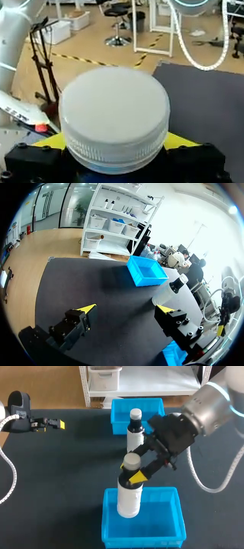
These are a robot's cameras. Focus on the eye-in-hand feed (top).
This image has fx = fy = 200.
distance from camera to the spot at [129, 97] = 7.3 centimeters
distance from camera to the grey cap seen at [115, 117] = 6.6 centimeters
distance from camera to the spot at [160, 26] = 276.5 centimeters
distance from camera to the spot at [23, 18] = 44.3 centimeters
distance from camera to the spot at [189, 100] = 47.8 centimeters
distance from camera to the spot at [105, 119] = 6.6 centimeters
